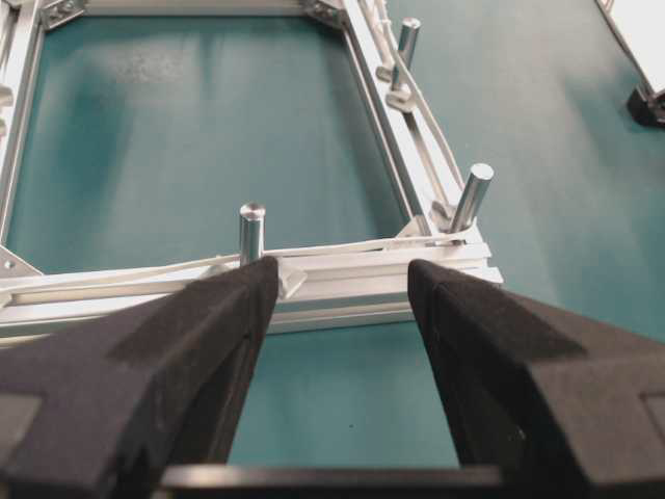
Looking through the camera, pixel (44, 268) is about 0.379 metres away.
In the depth comparison of pixel (526, 240) and pixel (556, 134), the closer one is pixel (526, 240).
In this photo, of pixel (112, 331) and pixel (418, 233), the more distant one is pixel (418, 233).
